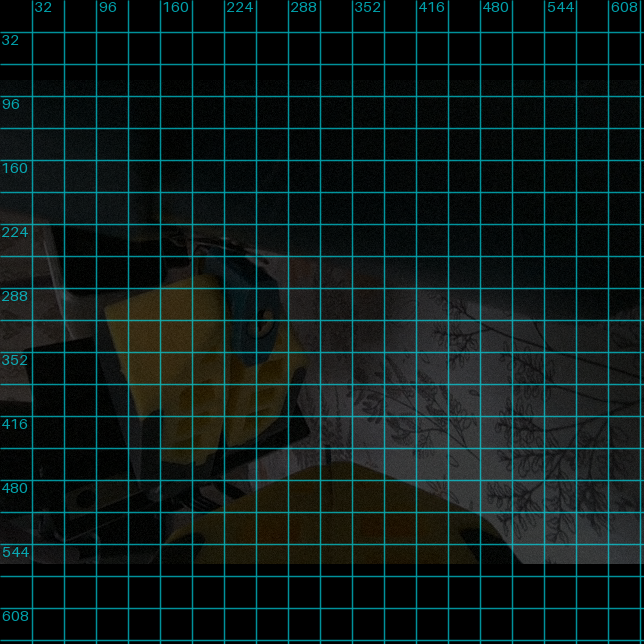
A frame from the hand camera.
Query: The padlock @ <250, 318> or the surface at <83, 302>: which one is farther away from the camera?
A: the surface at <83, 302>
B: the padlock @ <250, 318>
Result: A
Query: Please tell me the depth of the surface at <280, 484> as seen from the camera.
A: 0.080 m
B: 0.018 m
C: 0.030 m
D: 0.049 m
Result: A
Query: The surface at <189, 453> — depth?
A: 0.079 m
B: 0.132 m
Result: B
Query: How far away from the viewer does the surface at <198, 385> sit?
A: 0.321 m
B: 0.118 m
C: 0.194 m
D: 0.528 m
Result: B
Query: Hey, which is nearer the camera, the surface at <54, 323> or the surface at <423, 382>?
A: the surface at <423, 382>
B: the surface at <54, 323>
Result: A
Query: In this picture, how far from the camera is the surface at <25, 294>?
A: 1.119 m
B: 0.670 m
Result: B
